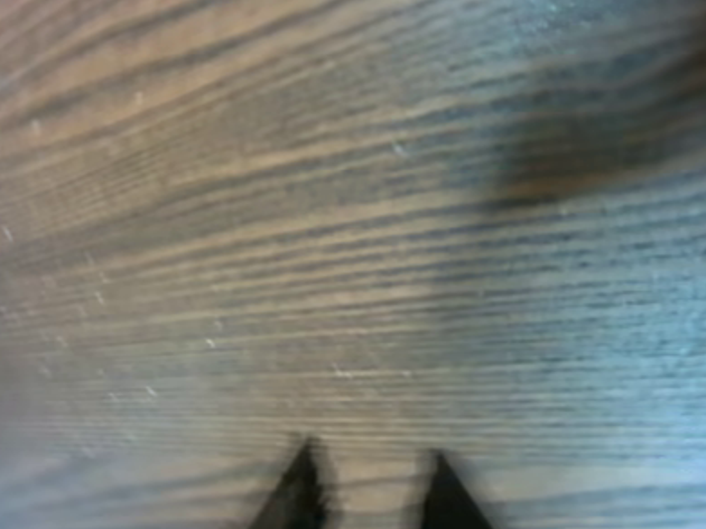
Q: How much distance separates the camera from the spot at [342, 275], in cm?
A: About 14.2 centimeters
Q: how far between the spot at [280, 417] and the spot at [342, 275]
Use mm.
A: About 61 millimeters
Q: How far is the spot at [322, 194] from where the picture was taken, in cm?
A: About 13.3 centimeters
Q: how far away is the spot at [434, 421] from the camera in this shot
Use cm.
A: About 15.2 centimeters
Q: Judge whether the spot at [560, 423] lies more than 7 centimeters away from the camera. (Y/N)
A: Y
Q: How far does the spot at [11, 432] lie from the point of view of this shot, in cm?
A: About 27.3 centimeters
